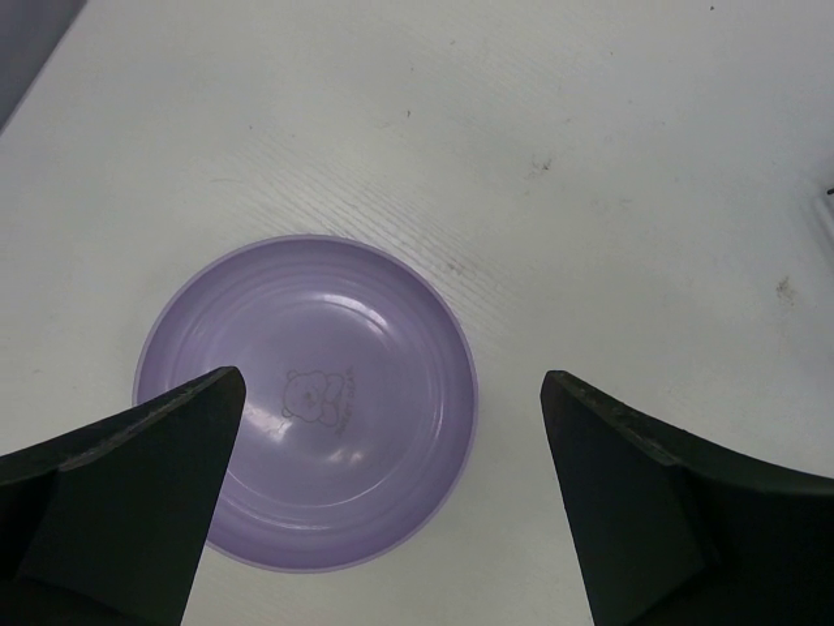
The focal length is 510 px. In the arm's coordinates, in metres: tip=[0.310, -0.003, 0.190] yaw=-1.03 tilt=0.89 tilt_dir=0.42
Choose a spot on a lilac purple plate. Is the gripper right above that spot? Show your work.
Lilac purple plate: at (306, 404)
Going straight down, the gripper lands at: (364, 348)
Gap right in the image ≈ -0.036 m
Gap up in the image ≈ -0.034 m
Image right, in the arm's axes = (cos(yaw), sin(yaw)) = (cos(-1.03), sin(-1.03)) = (0.515, -0.857)
Image up, in the arm's axes = (-sin(yaw), cos(yaw)) = (0.857, 0.515)
Move = gap right * image right + gap up * image up = -0.036 * (0.515, -0.857) + (-0.034) * (0.857, 0.515) = (-0.048, 0.013) m
New position = tip + move = (0.310, -0.003) + (-0.048, 0.013) = (0.262, 0.010) m
Length of the move = sqrt((-0.048)^2 + 0.013^2) = 0.050 m
Lined up (within 0.02 m)? 0.050 >= 0.02, so no
